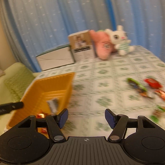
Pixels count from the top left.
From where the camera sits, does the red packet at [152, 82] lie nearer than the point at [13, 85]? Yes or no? Yes.
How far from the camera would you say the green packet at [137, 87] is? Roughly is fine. 27 centimetres.
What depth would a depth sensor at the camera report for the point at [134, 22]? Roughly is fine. 54 centimetres.
